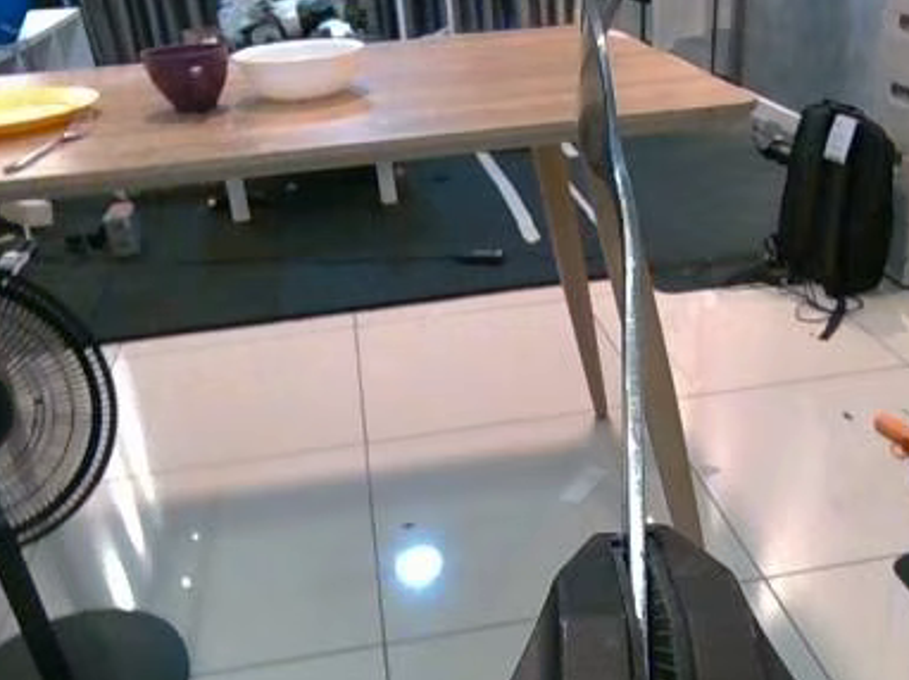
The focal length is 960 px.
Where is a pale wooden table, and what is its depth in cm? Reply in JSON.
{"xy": [472, 96], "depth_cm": 99.2}
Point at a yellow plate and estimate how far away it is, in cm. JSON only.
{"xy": [20, 108], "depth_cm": 101.7}
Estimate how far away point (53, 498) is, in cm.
102.0
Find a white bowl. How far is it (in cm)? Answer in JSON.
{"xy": [301, 67], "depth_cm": 100.2}
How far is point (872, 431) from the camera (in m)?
1.64
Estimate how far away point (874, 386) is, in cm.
177.6
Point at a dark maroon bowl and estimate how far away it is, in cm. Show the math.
Pixel: (189, 72)
Edges: (151, 78), (224, 78)
Span in pixels = 224 - 151 = 73 px
Physical span ≈ 7.4 cm
Distance = focal length · physical span / span in pixels = 960 · 7.4 / 73 = 97.3 cm
